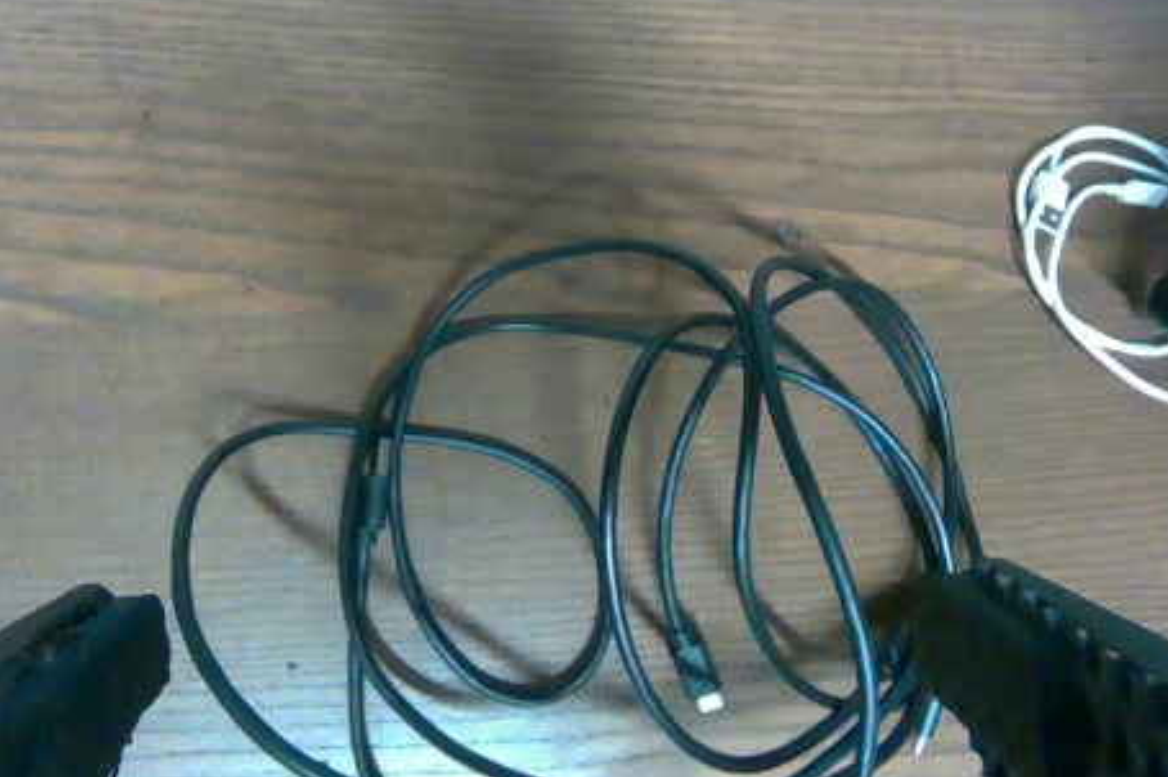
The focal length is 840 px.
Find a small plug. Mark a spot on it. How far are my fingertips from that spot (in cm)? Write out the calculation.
Where the fingertips would meet: pixel (528, 619), depth ~ 9.5 cm
Small plug: pixel (693, 657), depth ~ 27.8 cm
Forward = object depth - fingertip depth = 27.8 - 9.5 = 18.3 cm
Right of the fingertips ~ 5.3 cm
Down from the fingertips ~ 7.8 cm
Distance = sqrt(forward**2 + right**2 + down**2) = sqrt(18.3**2 + 5.3**2 + 7.8**2) = 20.6 cm
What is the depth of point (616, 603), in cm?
27.2
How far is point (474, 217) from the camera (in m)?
0.307
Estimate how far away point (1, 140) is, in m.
0.286
